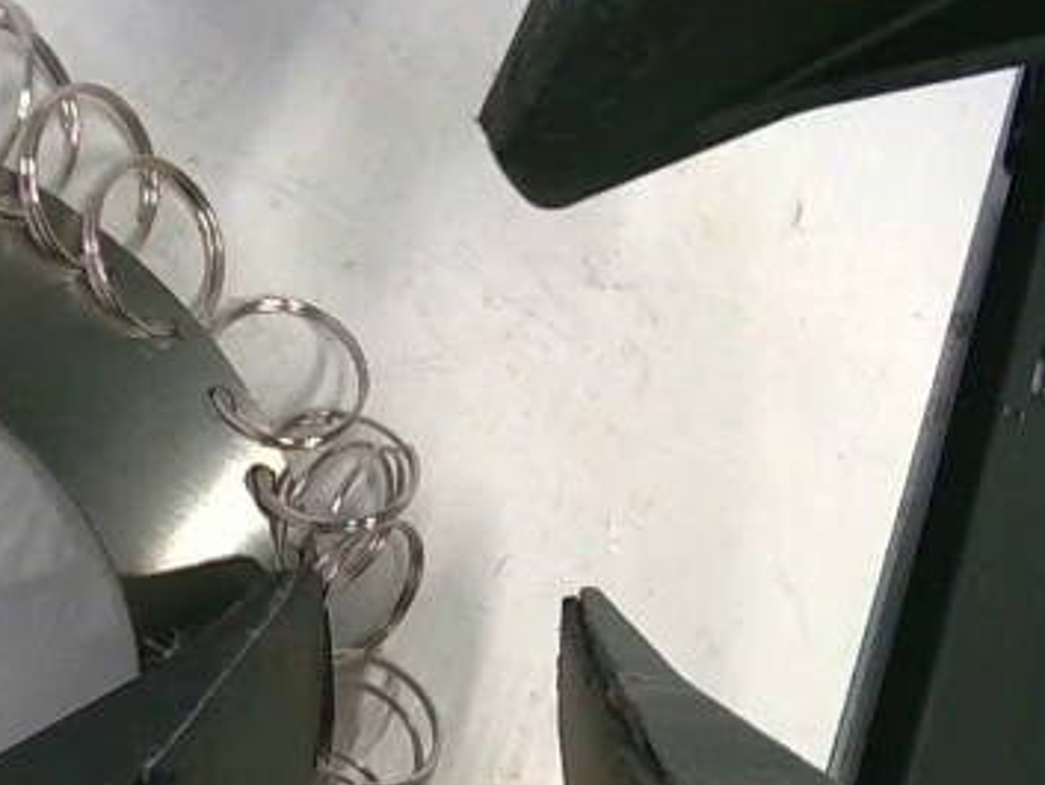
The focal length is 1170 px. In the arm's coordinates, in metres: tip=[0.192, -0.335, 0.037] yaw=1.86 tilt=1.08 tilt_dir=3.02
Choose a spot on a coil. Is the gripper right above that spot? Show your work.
Coil: pixel (341, 496)
Going straight down, the gripper lands at: (346, 598)
Gap right in the picture ≈ -0.001 m
Gap up in the picture ≈ 0.014 m
Picture right, in the arm's axes = (cos(yaw), sin(yaw)) = (cos(1.86), sin(1.86)) = (-0.285, 0.958)
Picture up, in the arm's axes = (-sin(yaw), cos(yaw)) = (-0.958, -0.285)
Move = gap right · picture right + gap up · picture up = -0.001 · (-0.285, 0.958) + 0.014 · (-0.958, -0.285) = (-0.013, -0.005) m
Target = tip + move = (0.192, -0.335) + (-0.013, -0.005) = (0.179, -0.340) m
Distance to move = √((-0.013)² + (-0.005)²) = 0.014 m
Lined up (within 0.02 m)? 0.014 < 0.02, so yes
